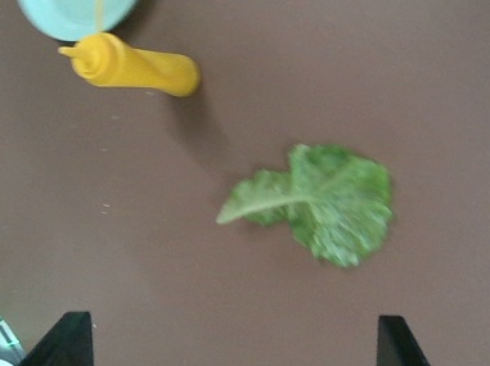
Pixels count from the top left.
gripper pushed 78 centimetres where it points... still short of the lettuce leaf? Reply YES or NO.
NO
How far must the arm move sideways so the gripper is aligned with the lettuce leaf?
Probably 6.1 centimetres right.
